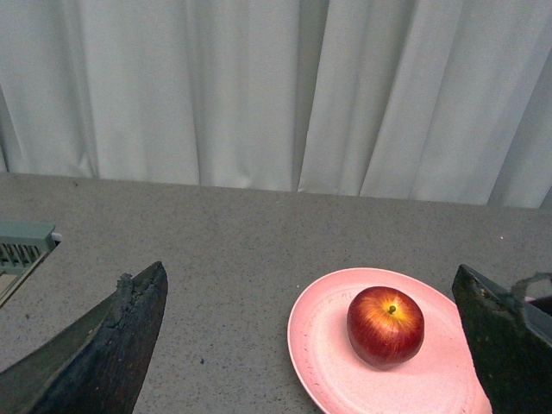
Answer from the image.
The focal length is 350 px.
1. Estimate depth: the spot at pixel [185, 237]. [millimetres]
Roughly 556 mm.
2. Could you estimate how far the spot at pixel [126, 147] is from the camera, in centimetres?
Maybe 66.3 cm.
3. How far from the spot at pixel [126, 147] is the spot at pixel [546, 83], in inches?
approx 30.4 in
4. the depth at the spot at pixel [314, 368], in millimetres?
It's 368 mm away.
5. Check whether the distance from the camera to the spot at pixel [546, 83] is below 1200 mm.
yes
